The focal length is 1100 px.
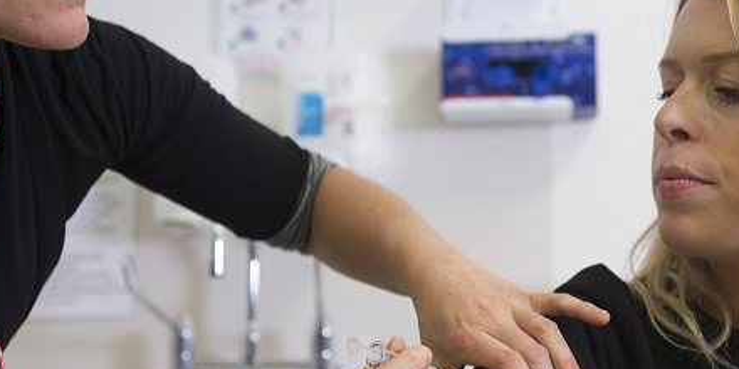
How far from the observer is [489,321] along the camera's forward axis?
3.43 ft

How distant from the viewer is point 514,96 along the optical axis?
2.03 metres

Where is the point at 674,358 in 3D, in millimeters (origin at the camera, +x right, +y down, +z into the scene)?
(295, 168, 1062)

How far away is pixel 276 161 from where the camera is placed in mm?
1378

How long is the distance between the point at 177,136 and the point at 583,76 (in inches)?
36.7

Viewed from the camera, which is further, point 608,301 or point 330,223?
point 330,223

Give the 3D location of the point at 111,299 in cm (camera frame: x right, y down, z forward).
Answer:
(-49, 22, 221)

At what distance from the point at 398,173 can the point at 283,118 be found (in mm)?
247

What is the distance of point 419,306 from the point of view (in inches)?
45.2

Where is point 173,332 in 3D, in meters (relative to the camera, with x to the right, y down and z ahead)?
(-0.37, 0.28, 2.19)

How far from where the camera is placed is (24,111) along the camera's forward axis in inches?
47.4

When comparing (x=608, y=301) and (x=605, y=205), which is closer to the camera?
(x=608, y=301)

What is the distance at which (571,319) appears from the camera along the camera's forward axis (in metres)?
1.07

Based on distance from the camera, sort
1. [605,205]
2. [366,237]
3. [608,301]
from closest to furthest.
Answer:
1. [608,301]
2. [366,237]
3. [605,205]

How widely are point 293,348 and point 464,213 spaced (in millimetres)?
413

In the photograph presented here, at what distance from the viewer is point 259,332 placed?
7.04ft

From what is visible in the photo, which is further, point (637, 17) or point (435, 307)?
point (637, 17)

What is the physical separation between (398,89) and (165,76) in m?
0.89

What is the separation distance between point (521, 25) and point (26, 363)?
1.16 m

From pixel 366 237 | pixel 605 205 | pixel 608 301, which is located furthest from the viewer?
pixel 605 205

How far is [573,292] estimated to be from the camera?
1149mm

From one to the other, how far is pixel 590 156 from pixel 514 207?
17 centimetres

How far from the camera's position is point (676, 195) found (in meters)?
1.10
